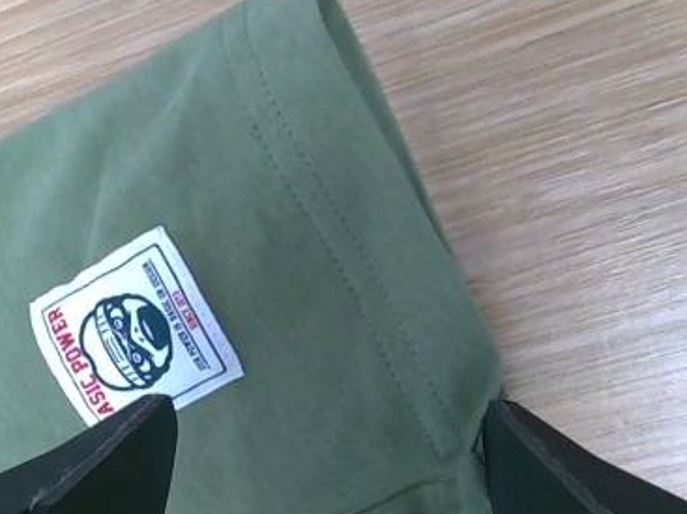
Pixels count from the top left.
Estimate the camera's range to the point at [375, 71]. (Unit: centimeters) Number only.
17.8

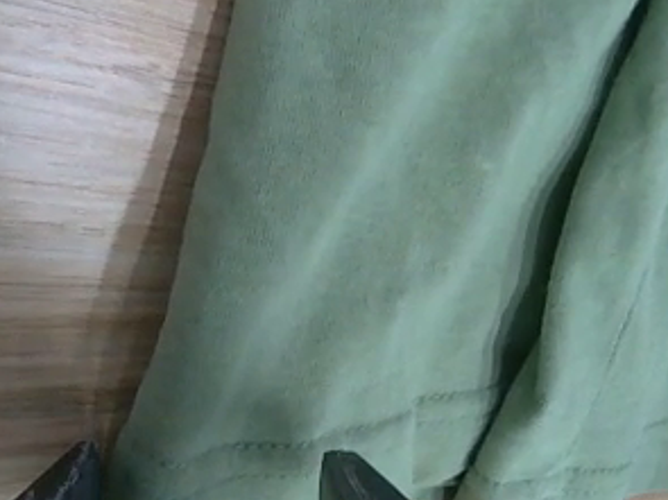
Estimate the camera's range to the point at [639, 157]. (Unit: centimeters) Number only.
18.6

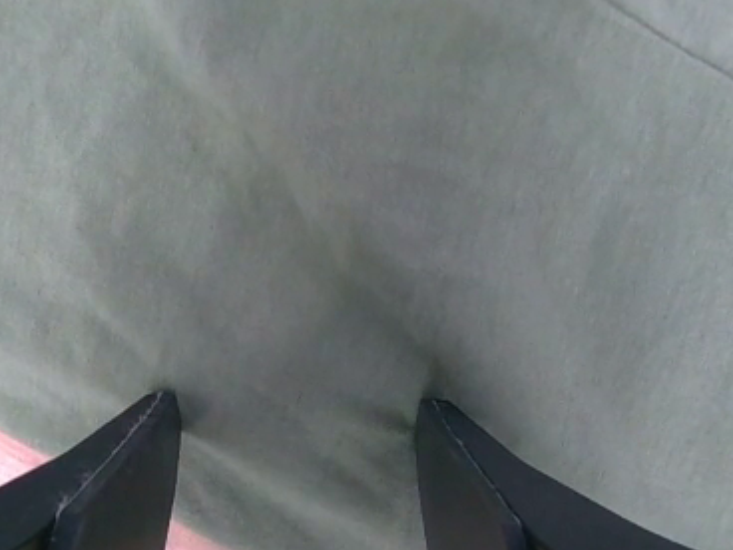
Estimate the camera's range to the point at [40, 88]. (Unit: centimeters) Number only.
14.2

